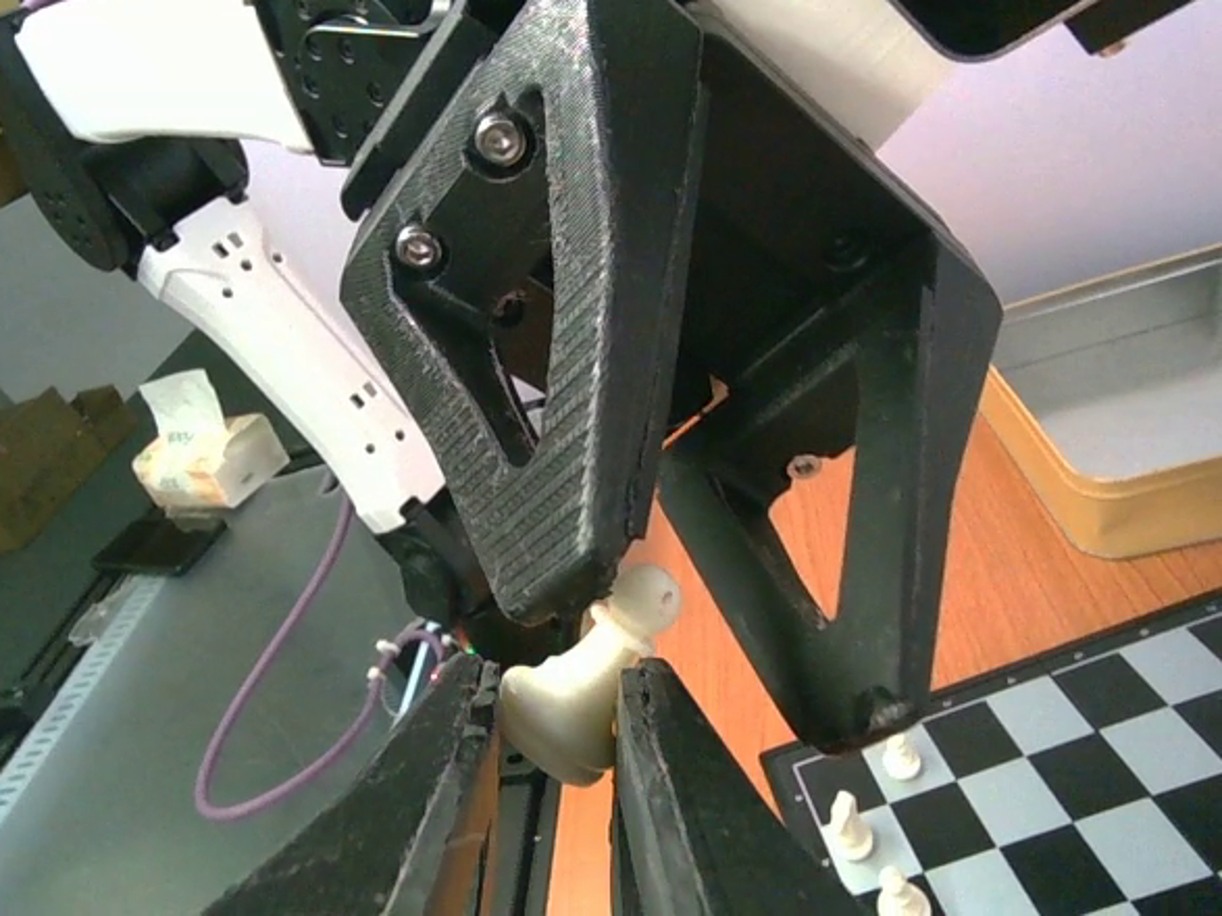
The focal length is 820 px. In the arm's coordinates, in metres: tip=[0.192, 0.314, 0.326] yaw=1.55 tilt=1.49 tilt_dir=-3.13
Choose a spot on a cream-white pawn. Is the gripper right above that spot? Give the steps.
Cream-white pawn: pixel (850, 831)
Spot straight below the gripper: (567, 690)
Gap right in the picture ≈ 0.025 m
Gap up in the picture ≈ 0.131 m (as if seen from straight overhead; perspective puts the point's pixel below the landing spot)
Picture right, in the arm's axes = (cos(yaw), sin(yaw)) = (cos(1.55), sin(1.55)) = (0.021, 1.000)
Picture up, in the arm's axes = (-sin(yaw), cos(yaw)) = (-1.000, 0.021)
Move = gap right × picture right + gap up × picture up = 0.025 × (0.021, 1.000) + 0.131 × (-1.000, 0.021) = (-0.130, 0.028) m
Target = tip + move = (0.192, 0.314) + (-0.130, 0.028) = (0.062, 0.342) m
Length of the move = √((-0.130)² + 0.028²) = 0.133 m
Lined up (within 0.02 m)? 0.133 ≥ 0.02, so no
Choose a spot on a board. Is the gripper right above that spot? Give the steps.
Board: pixel (1066, 792)
Spot straight below the gripper: (567, 690)
Gap right in the picture ≈ 0.115 m
Gap up in the picture ≈ 0.138 m (as if seen from straight overhead; perspective puts the point's pixel below the landing spot)
Picture right, in the arm's axes = (cos(yaw), sin(yaw)) = (cos(1.55), sin(1.55)) = (0.021, 1.000)
Picture up, in the arm's axes = (-sin(yaw), cos(yaw)) = (-1.000, 0.021)
Move = gap right × picture right + gap up × picture up = 0.115 × (0.021, 1.000) + 0.138 × (-1.000, 0.021) = (-0.136, 0.118) m
Target = tip + move = (0.192, 0.314) + (-0.136, 0.118) = (0.056, 0.432) m
Length of the move = √((-0.136)² + 0.118²) = 0.180 m
Lined up (within 0.02 m)? 0.180 ≥ 0.02, so no
